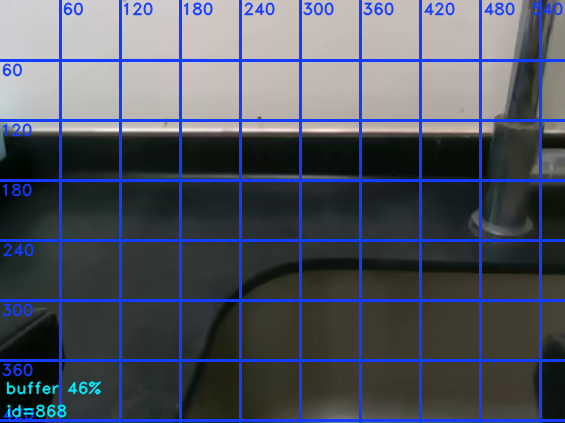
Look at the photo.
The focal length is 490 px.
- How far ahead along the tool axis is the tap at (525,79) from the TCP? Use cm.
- 28.1 centimeters
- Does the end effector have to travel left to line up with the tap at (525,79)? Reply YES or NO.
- NO
